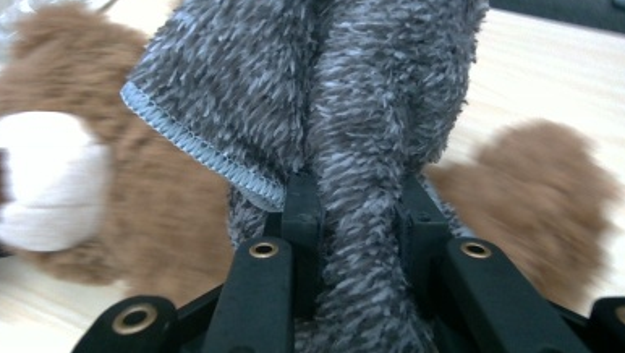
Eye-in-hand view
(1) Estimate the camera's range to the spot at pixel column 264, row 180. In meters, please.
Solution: 0.096 meters
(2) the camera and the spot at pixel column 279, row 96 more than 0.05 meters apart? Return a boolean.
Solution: True
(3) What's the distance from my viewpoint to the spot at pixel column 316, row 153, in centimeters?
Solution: 9.0 centimeters
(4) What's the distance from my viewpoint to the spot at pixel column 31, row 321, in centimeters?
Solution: 21.8 centimeters
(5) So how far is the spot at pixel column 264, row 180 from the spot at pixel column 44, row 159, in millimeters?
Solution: 114 millimeters
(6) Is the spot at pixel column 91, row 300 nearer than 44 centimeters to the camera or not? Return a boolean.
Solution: True
